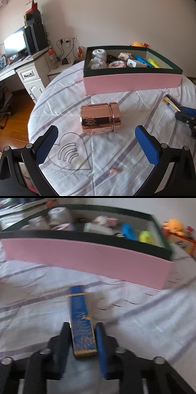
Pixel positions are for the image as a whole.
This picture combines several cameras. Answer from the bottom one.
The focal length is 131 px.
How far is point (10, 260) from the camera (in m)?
0.21
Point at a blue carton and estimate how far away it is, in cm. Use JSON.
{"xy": [81, 324], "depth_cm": 11.0}
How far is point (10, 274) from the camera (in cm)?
18.0
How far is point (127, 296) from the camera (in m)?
0.14
